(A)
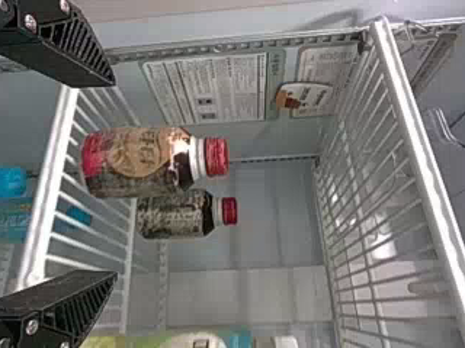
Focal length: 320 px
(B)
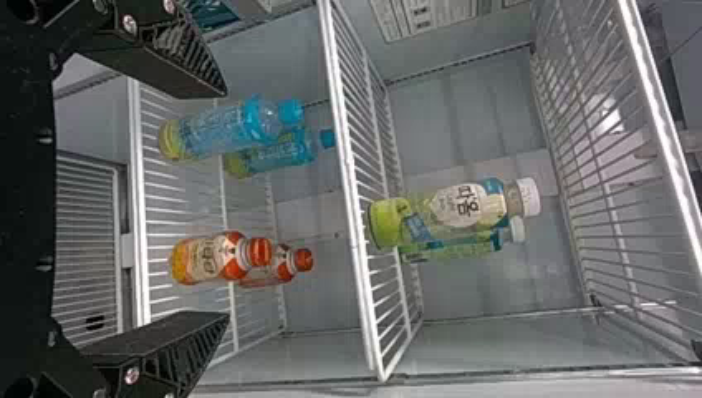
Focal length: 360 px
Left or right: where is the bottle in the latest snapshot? right
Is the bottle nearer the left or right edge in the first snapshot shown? left
